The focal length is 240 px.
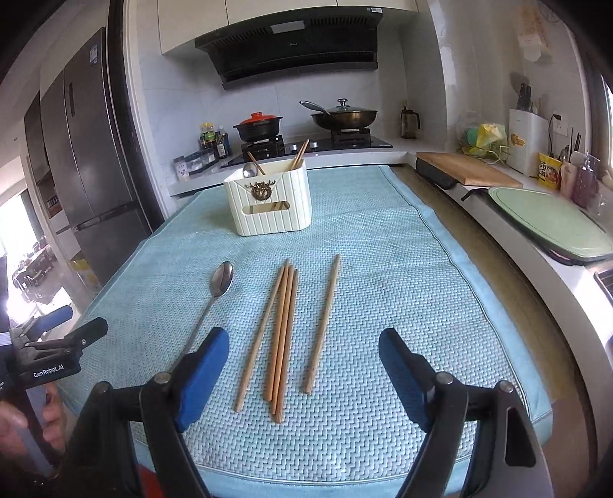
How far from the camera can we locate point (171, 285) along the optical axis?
0.389m

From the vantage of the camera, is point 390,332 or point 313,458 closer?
point 390,332

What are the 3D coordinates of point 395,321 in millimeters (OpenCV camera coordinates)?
(112, 67, 263)

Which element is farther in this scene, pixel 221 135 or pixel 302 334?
pixel 221 135

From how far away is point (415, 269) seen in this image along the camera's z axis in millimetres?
328

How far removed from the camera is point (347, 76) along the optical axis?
3.345 ft

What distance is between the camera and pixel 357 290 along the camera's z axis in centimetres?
31.7

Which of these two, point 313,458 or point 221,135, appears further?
point 221,135

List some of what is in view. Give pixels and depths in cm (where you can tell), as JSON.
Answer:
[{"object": "wooden board", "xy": [467, 171], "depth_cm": 45.5}, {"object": "green board", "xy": [548, 222]}, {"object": "spoon", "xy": [216, 295], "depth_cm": 34.5}]

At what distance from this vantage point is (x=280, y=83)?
1.078 m

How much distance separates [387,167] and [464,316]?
0.682m

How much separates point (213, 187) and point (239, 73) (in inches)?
29.45

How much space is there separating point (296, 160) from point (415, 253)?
324 millimetres

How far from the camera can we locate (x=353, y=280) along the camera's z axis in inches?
13.17

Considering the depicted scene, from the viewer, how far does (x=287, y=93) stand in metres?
1.116

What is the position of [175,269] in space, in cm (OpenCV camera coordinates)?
(-26.1, 0.8, 43.5)

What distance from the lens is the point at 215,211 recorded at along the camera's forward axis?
660 millimetres

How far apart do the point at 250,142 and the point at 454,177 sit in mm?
949
